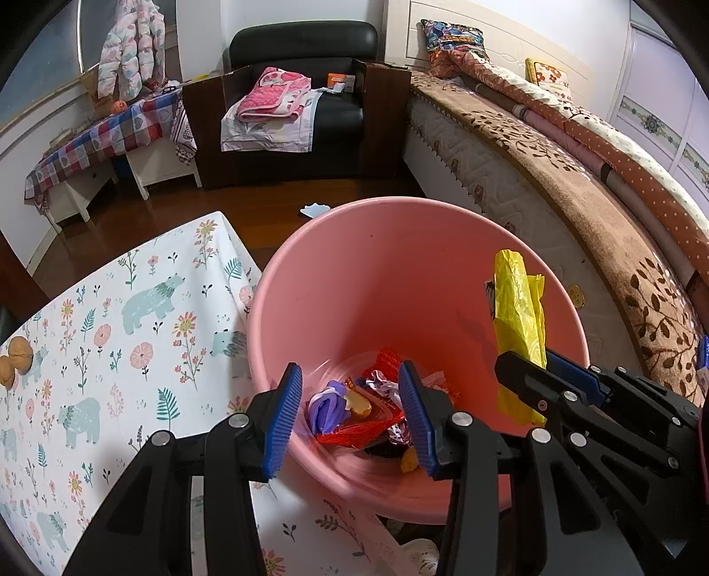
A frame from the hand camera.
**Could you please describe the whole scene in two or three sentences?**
In a home interior, a pink bin with wrappers in it stands beside a table covered with a white cloth printed with flowers and bears. Black gripper parts are in the foreground, with a yellow wrapper held at the bin's edge. Behind are a black armchair with folded fabric on it, a bed with patterned covers, and a small table with a checked cloth.

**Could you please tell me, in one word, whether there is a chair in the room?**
Yes

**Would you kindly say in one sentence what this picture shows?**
A black gripper holds a crumpled yellow wrapper over a pink bin that already has some colourful wrappers inside.

**At what distance from the camera does the pink plastic bin at pixel <310, 284> appear? Use mm.**
195mm

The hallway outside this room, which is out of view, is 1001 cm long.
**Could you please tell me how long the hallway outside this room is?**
The hallway is 1001 cm long.

